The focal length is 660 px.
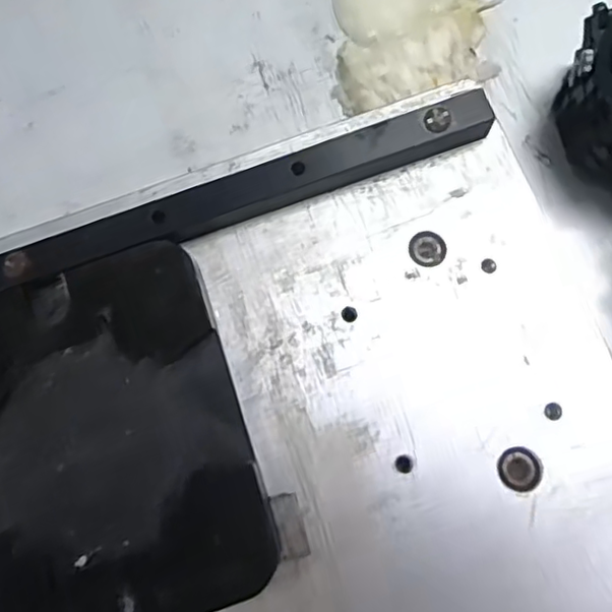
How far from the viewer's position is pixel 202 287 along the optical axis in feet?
0.609

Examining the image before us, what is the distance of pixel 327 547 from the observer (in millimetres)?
172

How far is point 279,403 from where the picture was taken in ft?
0.586

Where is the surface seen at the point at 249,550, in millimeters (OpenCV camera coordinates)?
(-14, 59, 172)

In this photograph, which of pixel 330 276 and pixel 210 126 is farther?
pixel 210 126

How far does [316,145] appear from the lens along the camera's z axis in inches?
7.43

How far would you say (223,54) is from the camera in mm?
218

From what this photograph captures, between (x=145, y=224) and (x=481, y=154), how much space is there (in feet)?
0.317

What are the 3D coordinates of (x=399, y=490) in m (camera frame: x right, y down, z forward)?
(0.023, 0.045, 0.173)

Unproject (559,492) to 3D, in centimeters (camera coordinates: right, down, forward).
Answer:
(6.2, 4.5, 17.2)

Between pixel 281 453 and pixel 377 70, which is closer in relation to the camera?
pixel 281 453

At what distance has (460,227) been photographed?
184mm

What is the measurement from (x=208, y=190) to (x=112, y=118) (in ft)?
0.194

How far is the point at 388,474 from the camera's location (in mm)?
174

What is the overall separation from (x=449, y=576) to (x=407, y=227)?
8.8 centimetres

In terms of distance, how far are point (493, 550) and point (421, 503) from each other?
0.064 feet

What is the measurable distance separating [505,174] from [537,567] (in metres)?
0.100

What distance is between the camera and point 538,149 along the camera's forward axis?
8.90 inches

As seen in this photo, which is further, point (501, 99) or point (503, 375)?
point (501, 99)

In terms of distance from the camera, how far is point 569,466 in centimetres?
17.2

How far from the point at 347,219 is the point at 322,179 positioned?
0.046 feet
